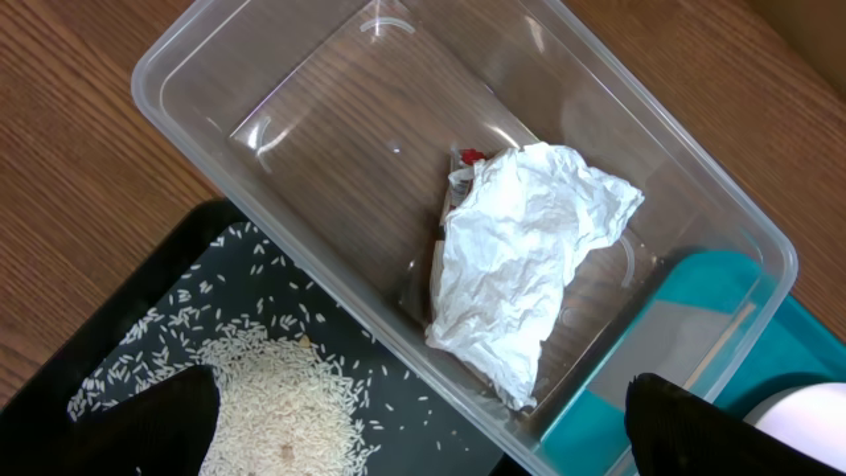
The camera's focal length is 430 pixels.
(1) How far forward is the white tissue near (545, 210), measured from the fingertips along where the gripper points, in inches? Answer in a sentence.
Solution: It's 7.3 inches.
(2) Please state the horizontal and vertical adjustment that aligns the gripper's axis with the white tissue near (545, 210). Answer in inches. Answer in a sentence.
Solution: Move the gripper 3.1 inches to the right and 1.3 inches down.
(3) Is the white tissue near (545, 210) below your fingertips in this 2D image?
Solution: No.
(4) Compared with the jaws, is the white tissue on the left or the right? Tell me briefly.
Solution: Right, judging by the image.
